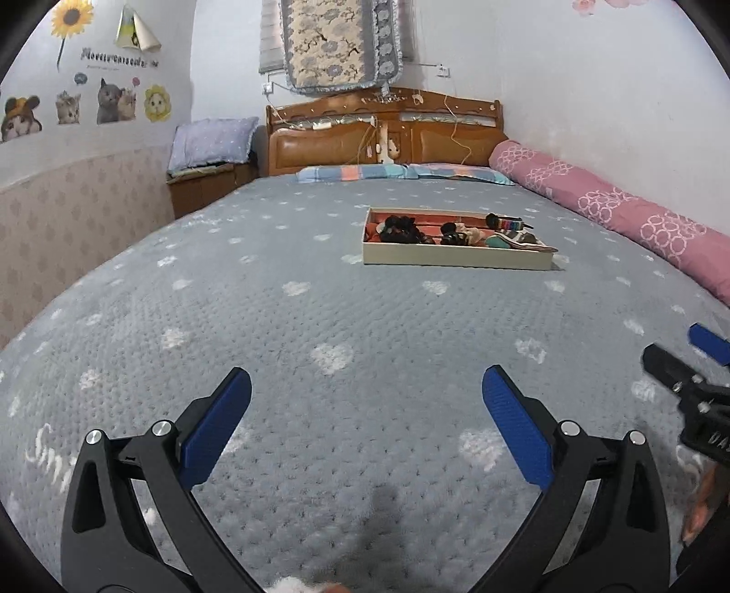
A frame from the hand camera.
Q: Distance of the spot at pixel (555, 260) from the lens? (Unit: centimeters) Return JSON.
A: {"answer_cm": 45}
Q: In this picture, how far from the camera is the spot at pixel (152, 433)? (Unit: centimeters) Return JSON.
A: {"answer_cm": 6}
Q: How much more distant from the viewpoint is the spot at pixel (303, 114) than the spot at pixel (559, 262)? (Unit: centimeters) Return JSON.
A: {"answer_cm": 132}
Q: If I'm looking through this camera, how far away is the spot at pixel (289, 162)? (Unit: centimeters) Return JSON.
A: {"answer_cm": 179}
